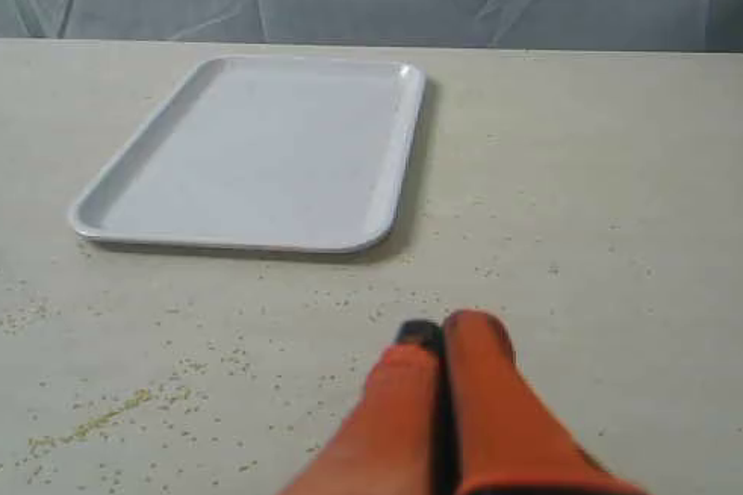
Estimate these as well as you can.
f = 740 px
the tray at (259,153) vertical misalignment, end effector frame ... 9.5 centimeters down
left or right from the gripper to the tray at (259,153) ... left
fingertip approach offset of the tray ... 39.4 centimeters
